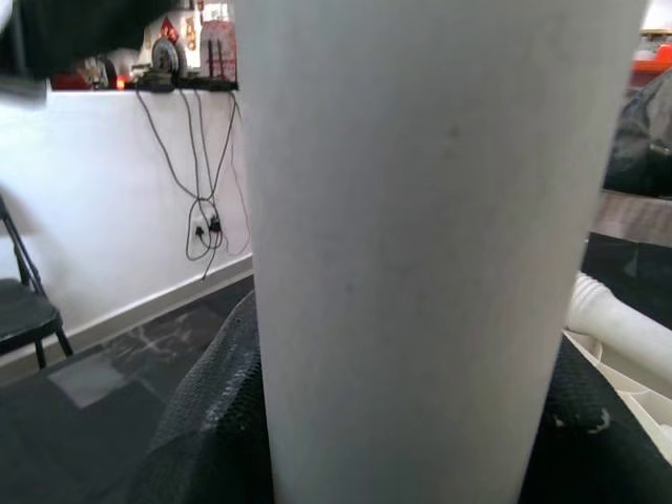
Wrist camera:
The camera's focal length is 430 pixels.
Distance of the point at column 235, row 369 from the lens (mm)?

63

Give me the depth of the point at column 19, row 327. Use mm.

906

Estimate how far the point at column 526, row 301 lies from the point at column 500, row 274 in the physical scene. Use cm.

0.6

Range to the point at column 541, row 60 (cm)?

4.2

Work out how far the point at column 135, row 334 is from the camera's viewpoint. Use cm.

38.7

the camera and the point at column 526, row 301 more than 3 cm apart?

Yes

